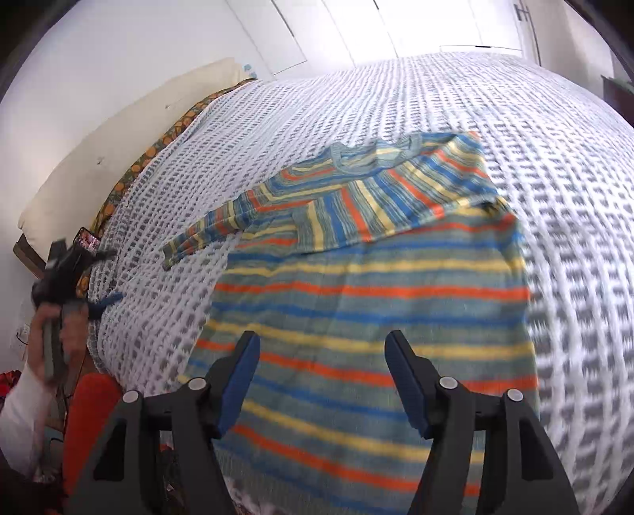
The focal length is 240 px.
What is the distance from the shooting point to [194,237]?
1.410 feet

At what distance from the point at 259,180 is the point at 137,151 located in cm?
71.7

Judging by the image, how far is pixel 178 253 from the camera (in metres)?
0.44

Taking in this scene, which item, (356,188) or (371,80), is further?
(371,80)

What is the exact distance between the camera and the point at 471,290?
0.587ft

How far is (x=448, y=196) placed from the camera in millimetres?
249

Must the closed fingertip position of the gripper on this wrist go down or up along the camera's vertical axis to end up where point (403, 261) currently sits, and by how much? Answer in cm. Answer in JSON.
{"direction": "up", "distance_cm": 4.6}

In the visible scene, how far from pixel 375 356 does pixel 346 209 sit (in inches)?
7.89

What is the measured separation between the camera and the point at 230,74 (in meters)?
1.11

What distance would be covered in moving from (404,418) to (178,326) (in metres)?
0.31

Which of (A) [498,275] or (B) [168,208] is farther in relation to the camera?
(B) [168,208]

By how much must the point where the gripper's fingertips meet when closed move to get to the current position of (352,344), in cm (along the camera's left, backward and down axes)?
(-2.6, -6.8, 2.5)

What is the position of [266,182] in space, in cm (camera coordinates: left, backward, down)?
(11.1, -47.5, -18.5)

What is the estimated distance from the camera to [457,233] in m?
0.22

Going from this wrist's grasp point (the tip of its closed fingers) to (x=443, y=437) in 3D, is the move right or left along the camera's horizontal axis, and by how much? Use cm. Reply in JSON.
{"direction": "right", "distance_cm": 3.3}

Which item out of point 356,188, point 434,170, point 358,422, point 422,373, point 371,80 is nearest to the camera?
point 422,373

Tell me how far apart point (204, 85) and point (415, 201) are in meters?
1.40

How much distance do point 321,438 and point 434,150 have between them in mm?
396

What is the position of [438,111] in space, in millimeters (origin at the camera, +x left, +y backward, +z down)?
(-262, -404, -351)

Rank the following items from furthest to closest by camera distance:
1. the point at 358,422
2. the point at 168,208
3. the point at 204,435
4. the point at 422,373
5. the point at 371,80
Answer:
1. the point at 371,80
2. the point at 168,208
3. the point at 358,422
4. the point at 422,373
5. the point at 204,435

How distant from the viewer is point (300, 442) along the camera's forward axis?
15.2 cm

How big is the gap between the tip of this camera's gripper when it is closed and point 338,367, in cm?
7.3

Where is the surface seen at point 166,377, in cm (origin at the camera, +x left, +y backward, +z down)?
(19.6, -24.7, 13.7)

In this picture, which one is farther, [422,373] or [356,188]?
[356,188]

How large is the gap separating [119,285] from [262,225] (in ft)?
1.52

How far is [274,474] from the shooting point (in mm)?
138

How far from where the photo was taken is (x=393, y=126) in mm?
427
